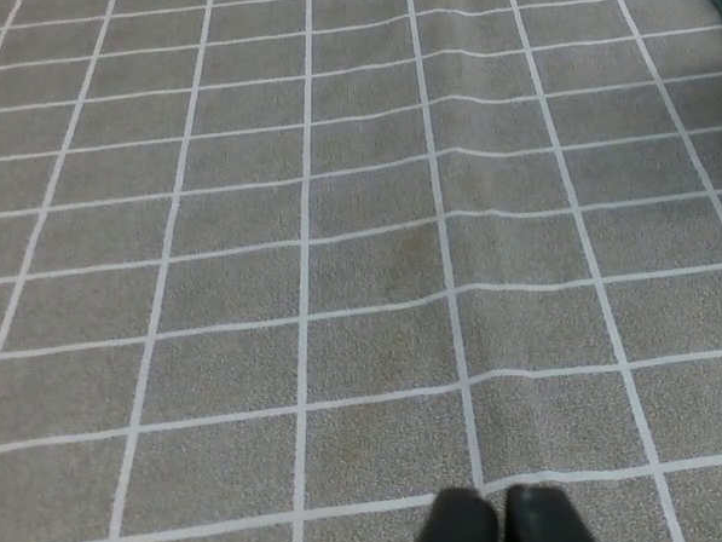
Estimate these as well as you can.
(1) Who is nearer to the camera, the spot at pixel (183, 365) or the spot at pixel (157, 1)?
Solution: the spot at pixel (183, 365)
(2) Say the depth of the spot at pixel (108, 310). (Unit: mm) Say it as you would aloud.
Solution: three hundred sixty-five millimetres
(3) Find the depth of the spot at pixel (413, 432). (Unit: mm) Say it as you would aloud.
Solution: three hundred three millimetres
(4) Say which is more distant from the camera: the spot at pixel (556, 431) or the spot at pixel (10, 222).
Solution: the spot at pixel (10, 222)
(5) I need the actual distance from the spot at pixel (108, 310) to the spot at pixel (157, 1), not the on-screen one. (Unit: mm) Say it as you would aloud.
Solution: two hundred thirty-one millimetres
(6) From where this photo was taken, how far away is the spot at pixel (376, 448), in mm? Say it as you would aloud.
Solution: three hundred millimetres
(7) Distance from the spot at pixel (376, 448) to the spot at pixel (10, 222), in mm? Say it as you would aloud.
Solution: one hundred eighty-five millimetres
